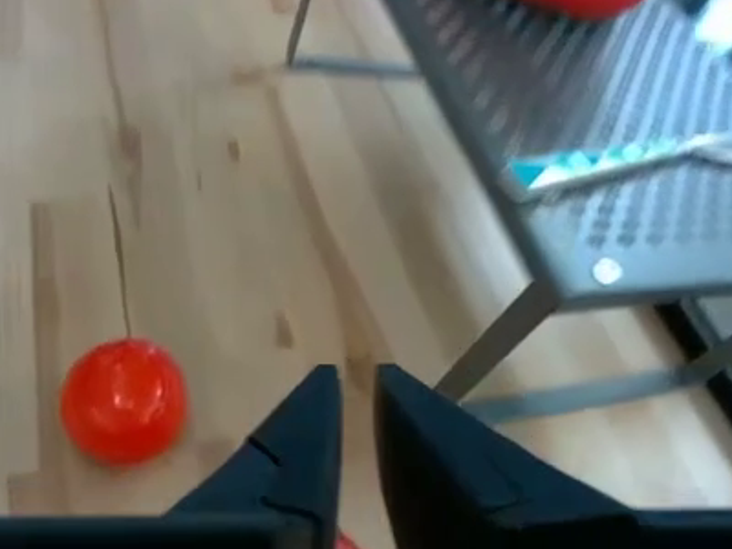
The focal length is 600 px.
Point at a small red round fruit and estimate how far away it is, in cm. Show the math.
Location: (121, 409)
Endpoints: (61, 401), (185, 401)
Apparent size = 185 − 61 = 124 px
Real size ≈ 5.1 cm
Distance = focal length × real size ÷ apparent size = 600 × 5.1 ÷ 124 = 24.7 cm
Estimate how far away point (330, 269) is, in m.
0.37
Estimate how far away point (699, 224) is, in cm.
25.7
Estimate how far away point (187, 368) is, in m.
0.30
